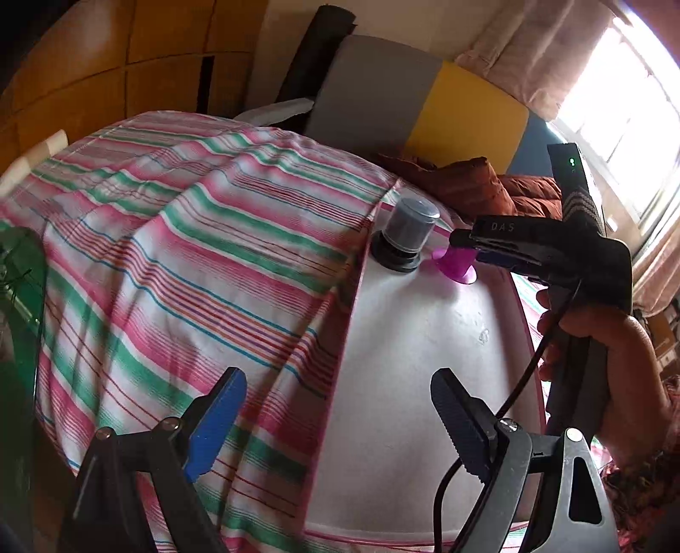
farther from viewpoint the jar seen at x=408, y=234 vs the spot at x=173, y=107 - the spot at x=173, y=107
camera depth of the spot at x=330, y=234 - 268 mm
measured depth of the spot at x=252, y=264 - 217 mm
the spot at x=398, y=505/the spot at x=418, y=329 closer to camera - the spot at x=398, y=505
